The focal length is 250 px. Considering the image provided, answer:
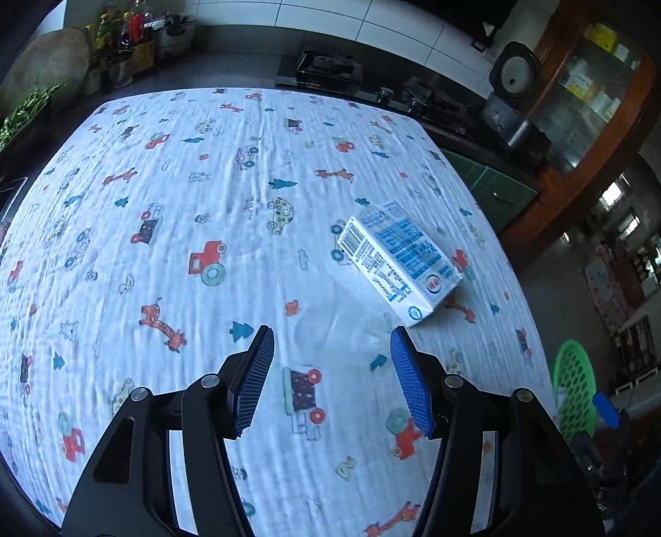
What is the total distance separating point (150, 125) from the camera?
29.1cm

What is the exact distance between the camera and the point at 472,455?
4.3 centimetres

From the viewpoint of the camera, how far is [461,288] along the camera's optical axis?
0.895ft

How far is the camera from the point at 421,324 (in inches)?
9.08

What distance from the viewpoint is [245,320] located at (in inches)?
7.42

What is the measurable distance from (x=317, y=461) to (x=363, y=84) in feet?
2.96

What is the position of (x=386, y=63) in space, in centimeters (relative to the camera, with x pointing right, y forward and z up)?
(22.7, 80.9, 85.8)

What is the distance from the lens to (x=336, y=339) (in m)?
0.20

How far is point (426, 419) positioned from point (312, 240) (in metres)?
0.20

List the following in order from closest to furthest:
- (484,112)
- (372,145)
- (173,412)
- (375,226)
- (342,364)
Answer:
(173,412), (342,364), (375,226), (372,145), (484,112)

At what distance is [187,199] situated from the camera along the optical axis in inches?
9.19

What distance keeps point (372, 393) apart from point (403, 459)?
2.59 inches

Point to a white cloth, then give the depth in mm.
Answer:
(207, 207), 235 mm

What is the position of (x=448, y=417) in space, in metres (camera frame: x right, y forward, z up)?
(0.036, 0.063, -0.047)

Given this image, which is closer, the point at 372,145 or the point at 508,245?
the point at 372,145

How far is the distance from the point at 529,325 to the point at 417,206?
239 millimetres

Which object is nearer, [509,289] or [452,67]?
[509,289]

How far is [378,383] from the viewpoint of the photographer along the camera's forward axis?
0.622 ft
